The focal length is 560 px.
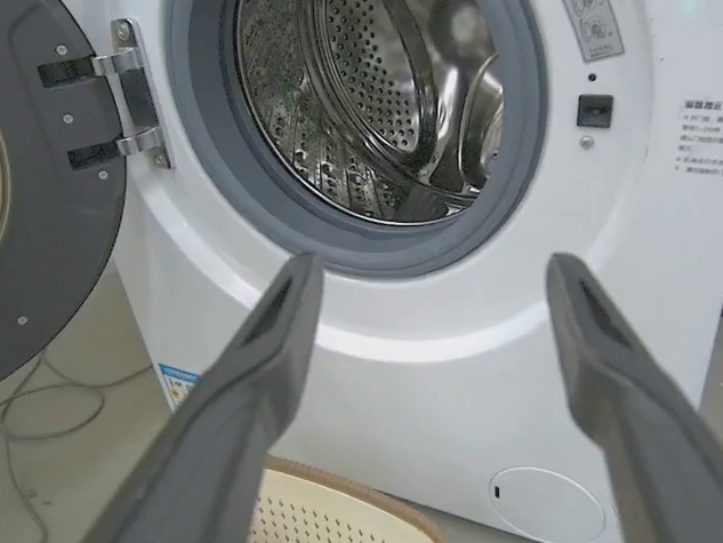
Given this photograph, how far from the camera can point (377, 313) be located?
1.771 ft

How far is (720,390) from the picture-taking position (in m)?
0.743

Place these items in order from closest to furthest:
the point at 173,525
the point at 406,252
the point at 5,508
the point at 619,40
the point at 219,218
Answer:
the point at 173,525, the point at 619,40, the point at 406,252, the point at 219,218, the point at 5,508

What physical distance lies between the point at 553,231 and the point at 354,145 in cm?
49.7

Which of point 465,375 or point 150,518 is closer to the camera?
point 150,518

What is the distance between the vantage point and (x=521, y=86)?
366 millimetres

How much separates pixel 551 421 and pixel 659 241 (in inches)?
7.86

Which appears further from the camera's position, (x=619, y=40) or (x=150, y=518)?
(x=619, y=40)

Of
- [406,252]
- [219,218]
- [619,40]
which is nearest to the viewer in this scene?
[619,40]

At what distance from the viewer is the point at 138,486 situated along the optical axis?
0.228 feet

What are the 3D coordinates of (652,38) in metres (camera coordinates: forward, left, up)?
(0.301, -0.168, 0.135)

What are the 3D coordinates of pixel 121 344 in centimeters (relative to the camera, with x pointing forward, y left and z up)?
(104.5, 41.5, -12.6)

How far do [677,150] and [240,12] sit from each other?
1.319ft

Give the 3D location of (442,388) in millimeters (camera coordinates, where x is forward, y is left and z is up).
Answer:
(526, -77, -108)

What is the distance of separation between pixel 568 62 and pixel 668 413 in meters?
0.330

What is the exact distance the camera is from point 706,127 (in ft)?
1.017

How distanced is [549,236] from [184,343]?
45.3 cm

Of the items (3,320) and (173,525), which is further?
(3,320)

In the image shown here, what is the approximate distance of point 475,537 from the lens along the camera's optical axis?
623mm

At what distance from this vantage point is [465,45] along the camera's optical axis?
0.734 metres

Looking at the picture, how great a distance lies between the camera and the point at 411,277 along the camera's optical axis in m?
0.503

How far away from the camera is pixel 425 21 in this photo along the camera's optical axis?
74.4 cm

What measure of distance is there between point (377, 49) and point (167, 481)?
2.651ft
